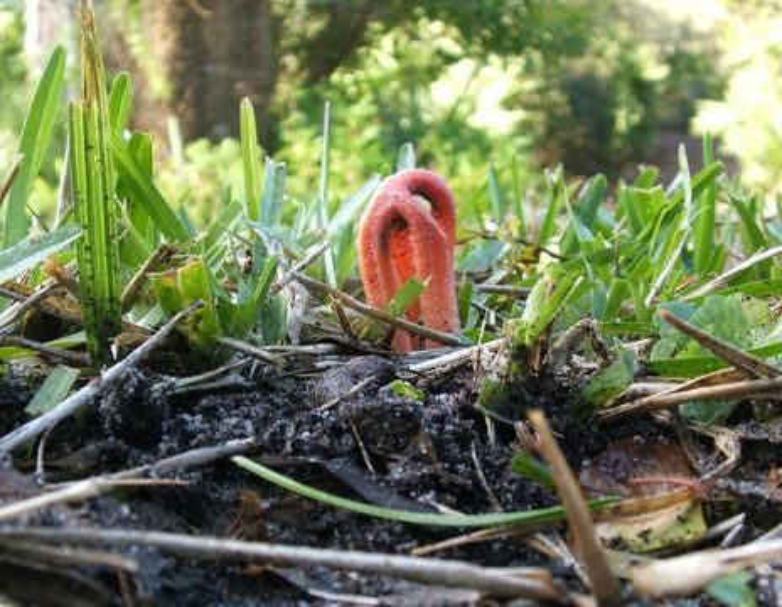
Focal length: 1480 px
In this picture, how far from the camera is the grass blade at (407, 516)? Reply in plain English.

Roughly 14.9 in.

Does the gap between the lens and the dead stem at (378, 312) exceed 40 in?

no

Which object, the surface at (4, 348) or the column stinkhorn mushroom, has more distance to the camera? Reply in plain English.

The column stinkhorn mushroom is further.

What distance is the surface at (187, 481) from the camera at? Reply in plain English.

It's roughly 15.1 in from the lens.

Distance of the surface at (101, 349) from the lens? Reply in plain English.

It's about 17.0 in away.

